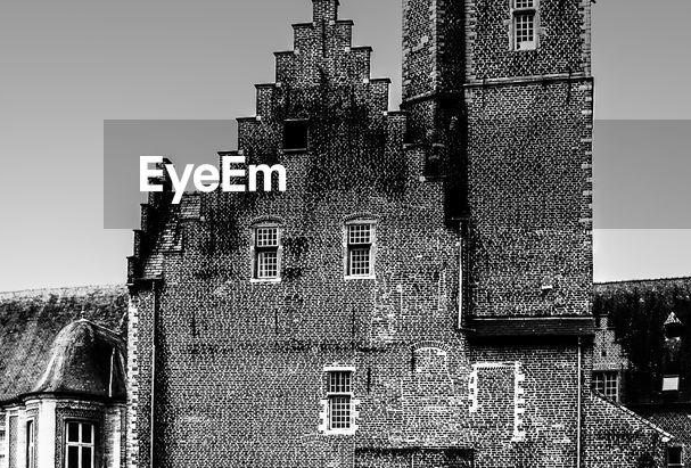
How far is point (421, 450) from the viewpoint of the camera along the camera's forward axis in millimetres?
49491

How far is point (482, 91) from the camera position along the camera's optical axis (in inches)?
2000

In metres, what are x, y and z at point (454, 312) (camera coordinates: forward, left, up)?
(49.79, -2.92, -2.09)

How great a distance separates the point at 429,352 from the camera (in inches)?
1963

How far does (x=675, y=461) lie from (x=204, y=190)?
72.2 feet

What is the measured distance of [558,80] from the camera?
50280 mm

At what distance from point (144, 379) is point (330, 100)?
9.40m

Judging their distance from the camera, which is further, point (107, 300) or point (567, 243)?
point (107, 300)

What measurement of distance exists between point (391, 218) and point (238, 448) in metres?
7.56

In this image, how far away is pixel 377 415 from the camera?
165 feet

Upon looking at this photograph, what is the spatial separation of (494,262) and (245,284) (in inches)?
278

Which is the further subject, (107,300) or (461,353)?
(107,300)

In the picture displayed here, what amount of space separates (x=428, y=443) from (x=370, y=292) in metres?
4.40

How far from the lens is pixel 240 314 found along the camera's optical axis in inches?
2033

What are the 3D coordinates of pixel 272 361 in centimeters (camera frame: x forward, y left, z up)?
(5121, 200, -350)

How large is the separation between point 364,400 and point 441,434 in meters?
2.33

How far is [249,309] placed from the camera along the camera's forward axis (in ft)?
169

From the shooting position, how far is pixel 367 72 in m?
51.4

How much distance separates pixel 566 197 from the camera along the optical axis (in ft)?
163

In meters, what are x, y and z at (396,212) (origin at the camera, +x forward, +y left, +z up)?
(50.78, -1.40, 0.59)
